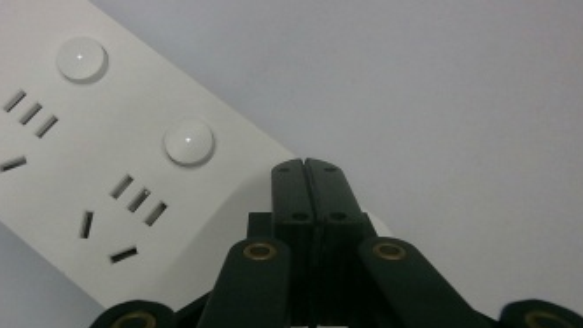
Rotate the picture 90 degrees anticlockwise: which edge, bottom or top, is the power strip at (112,162) now closer to?
a) top b) bottom
b)
Want the button at (81,62) farther from the image centre? Push it from which side, right or left?
a) right b) left
a)
Is the button at (81,62) lost if only the left half of the frame is kept?
a) yes b) no
b)
Cropping slivers off the image's lower edge, which object is lost sooner, the button at (81,62) or the power strip at (112,162)?
a) the button b) the power strip
b)
